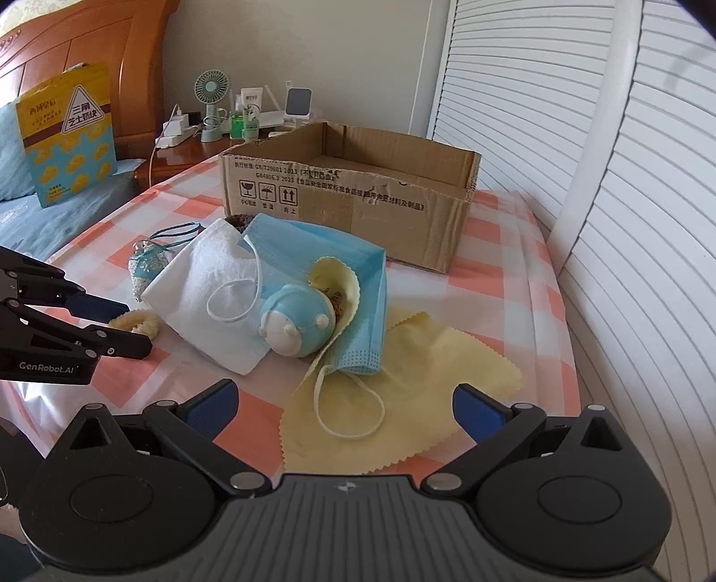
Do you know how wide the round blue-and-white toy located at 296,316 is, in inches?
approximately 1.8in

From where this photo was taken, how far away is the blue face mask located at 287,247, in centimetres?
approximately 20.5cm

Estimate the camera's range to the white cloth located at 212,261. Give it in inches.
approximately 9.2in

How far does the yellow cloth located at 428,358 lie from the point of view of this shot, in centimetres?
approximately 21.6cm

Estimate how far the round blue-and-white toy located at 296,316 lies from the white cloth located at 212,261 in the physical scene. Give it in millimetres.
approximately 90mm

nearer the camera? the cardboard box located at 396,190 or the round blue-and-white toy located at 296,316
the round blue-and-white toy

